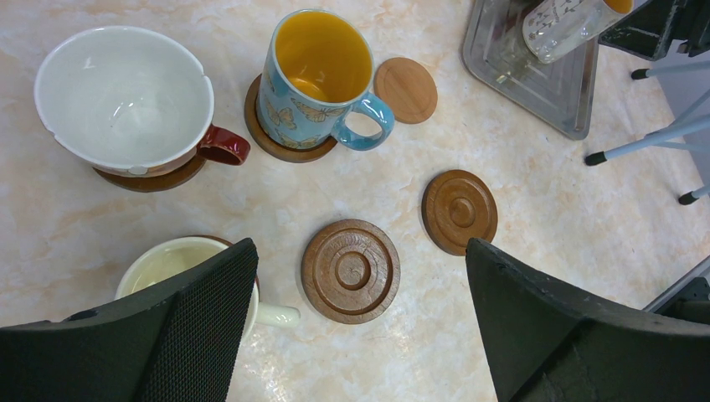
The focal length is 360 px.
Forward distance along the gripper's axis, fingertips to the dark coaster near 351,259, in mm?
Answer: 121 mm.
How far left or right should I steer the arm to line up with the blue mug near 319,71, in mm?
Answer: 43 mm to the left.
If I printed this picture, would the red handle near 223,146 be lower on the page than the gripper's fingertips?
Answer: No.
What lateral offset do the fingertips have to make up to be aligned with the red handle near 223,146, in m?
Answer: 0.110 m to the left.
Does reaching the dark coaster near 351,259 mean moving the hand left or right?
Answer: Left.
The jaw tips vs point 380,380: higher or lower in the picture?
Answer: Higher.
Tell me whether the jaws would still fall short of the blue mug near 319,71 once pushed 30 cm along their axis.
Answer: No.
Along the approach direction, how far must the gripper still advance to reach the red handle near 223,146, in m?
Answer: 0.136 m.
